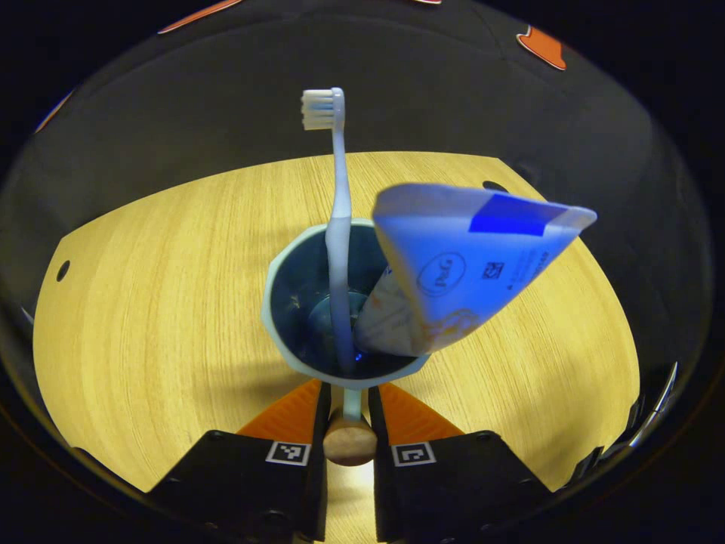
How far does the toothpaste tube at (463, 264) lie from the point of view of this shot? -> 4.4 cm.
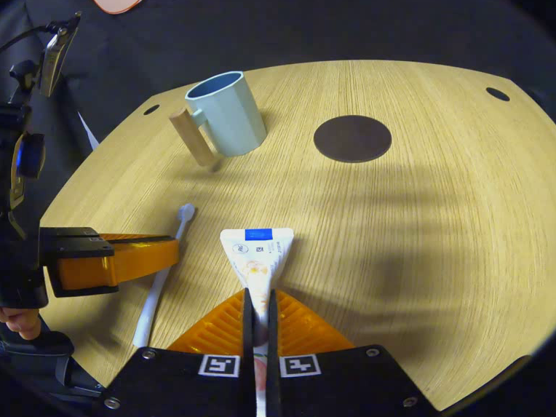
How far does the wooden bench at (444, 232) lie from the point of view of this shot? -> 15.3 cm.
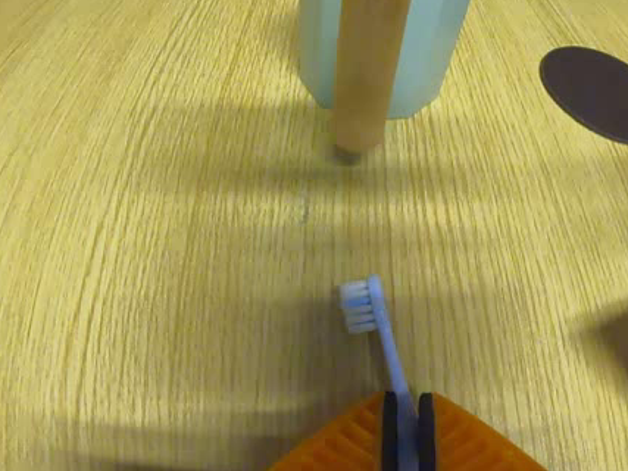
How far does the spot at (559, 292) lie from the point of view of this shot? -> 15.3 cm.
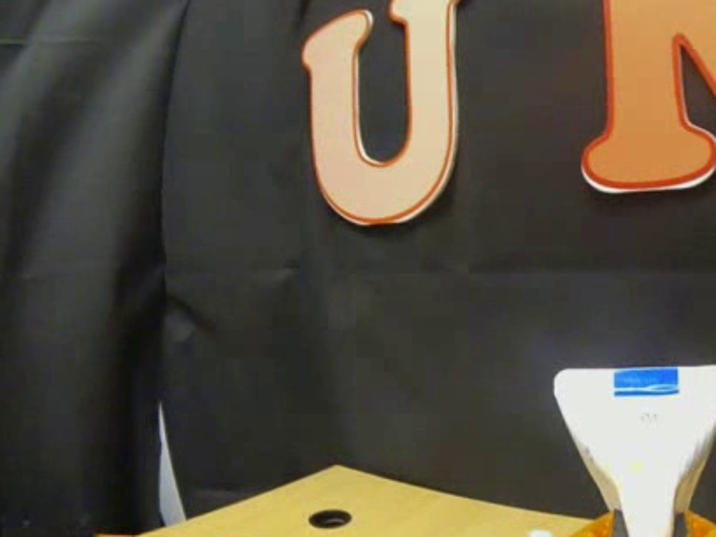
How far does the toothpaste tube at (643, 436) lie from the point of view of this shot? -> 12.7 cm.
